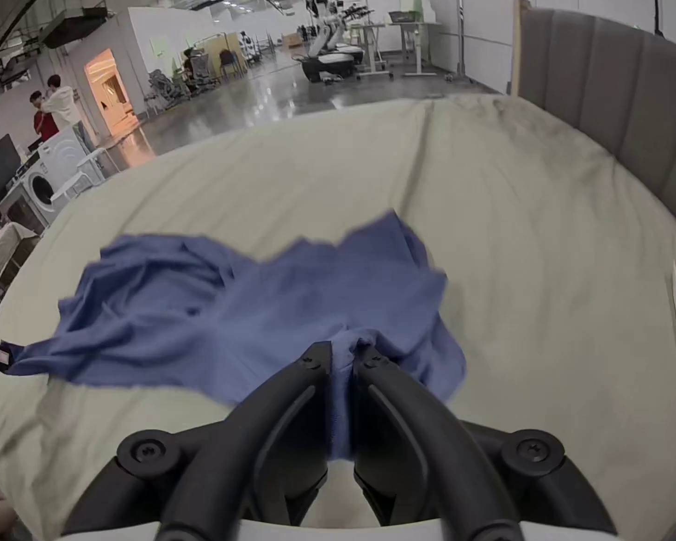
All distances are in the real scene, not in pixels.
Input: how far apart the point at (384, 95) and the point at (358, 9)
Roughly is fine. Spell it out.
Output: one hundred eighty-six centimetres
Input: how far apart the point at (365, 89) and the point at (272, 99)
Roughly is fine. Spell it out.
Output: one hundred twenty-eight centimetres
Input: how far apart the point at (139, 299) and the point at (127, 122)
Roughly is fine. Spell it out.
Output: seven hundred forty-four centimetres
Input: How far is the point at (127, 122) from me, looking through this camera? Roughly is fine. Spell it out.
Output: four hundred forty-seven centimetres
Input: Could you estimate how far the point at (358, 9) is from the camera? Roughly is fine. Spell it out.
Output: two hundred forty-one centimetres
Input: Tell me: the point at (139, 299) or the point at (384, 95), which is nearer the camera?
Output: the point at (139, 299)
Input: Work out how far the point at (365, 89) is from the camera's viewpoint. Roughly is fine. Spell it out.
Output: two hundred forty-eight centimetres
